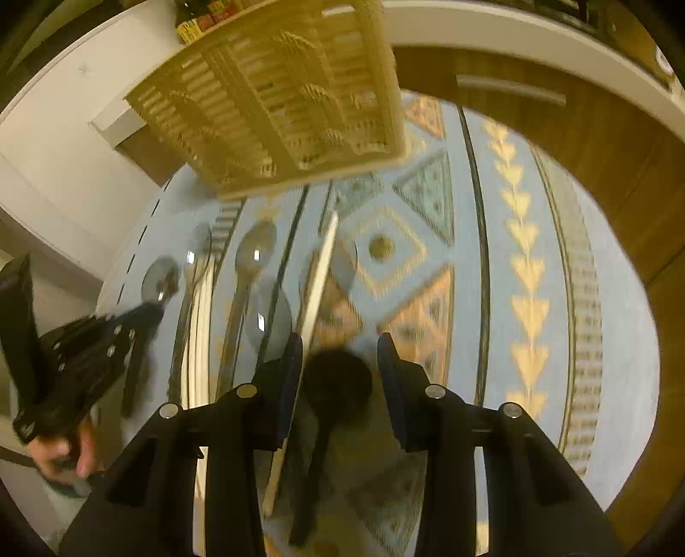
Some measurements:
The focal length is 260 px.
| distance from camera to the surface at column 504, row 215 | 15.1 cm. |
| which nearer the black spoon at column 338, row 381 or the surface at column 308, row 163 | The black spoon at column 338, row 381. |
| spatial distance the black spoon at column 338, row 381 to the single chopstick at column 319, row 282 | 5.9 cm. |
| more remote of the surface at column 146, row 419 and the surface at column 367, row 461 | The surface at column 146, row 419. |
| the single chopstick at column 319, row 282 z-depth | 15.7 cm. |
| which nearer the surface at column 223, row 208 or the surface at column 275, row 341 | The surface at column 275, row 341. |
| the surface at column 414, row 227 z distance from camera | 16.5 cm. |
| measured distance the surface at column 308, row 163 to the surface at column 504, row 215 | 14.7 cm. |
